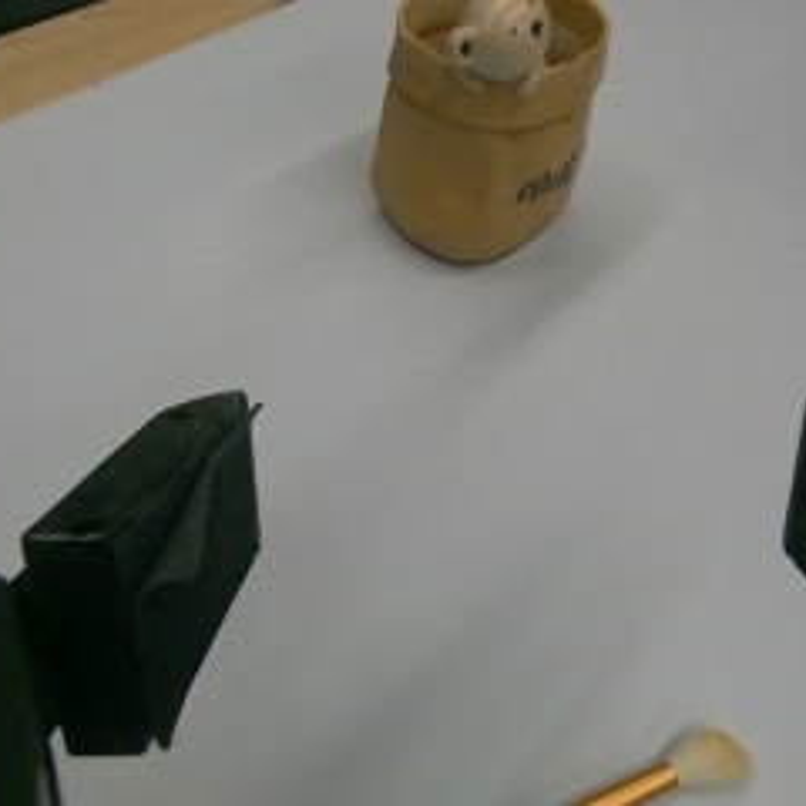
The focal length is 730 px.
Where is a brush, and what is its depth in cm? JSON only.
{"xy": [710, 764], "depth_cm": 19.0}
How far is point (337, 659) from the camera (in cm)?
19.7
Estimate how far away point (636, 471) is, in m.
0.242
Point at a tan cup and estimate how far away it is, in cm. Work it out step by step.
Location: (478, 159)
Edge pixels: (385, 108), (581, 141)
Apparent span = √((581 − 385)² + (141 − 108)²) = 199 px
Physical span ≈ 7.2 cm
Depth = focal length × physical span ÷ apparent span = 730 × 7.2 ÷ 199 = 26.4 cm
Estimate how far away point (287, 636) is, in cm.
19.9
